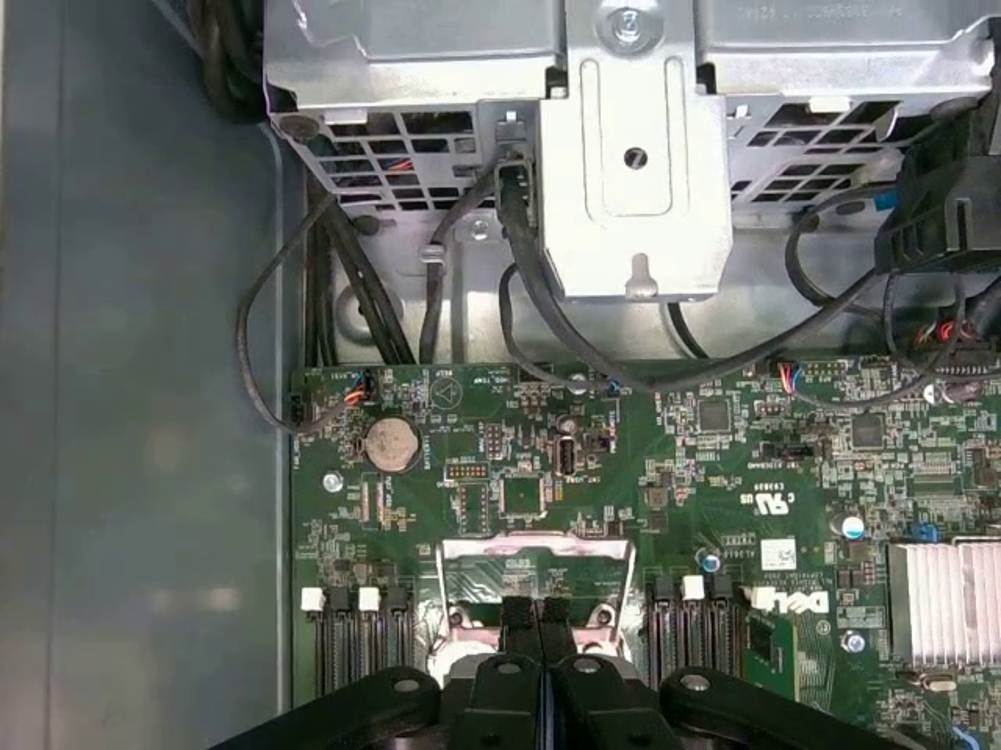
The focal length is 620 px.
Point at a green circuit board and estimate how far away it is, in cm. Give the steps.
Position in the image: (742, 475)
Endpoints: (291, 507), (885, 556)
Size in pixels = sqrt((885 - 291)^2 + (556 - 507)^2) = 596 px
Actual size ≈ 22.6 cm
Distance = focal length * actual size / size in pixels = 620 * 22.6 / 596 = 23.5 cm
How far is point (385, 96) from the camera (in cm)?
16.5
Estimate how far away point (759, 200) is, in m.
0.244
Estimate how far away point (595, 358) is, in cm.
19.3
